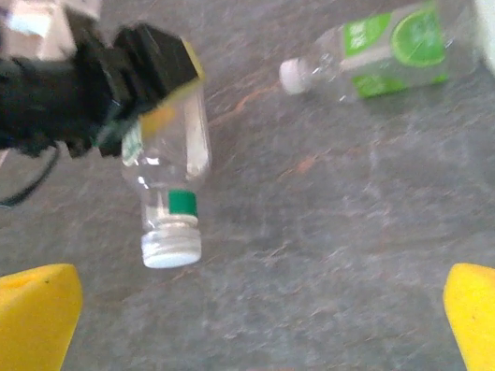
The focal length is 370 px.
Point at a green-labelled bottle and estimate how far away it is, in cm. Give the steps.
Pixel: (384, 53)
Opposite edges: (279, 79), (476, 30)
Apparent size = √((476 − 279)² + (79 − 30)²) = 203 px
Physical size ≈ 16.2 cm
Distance = focal length × physical size ÷ apparent size = 370 × 16.2 ÷ 203 = 29.5 cm
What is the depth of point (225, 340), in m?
0.301
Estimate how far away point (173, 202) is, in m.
0.258
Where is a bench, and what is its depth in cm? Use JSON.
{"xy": [351, 203], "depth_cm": 30.3}
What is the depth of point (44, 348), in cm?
8.0
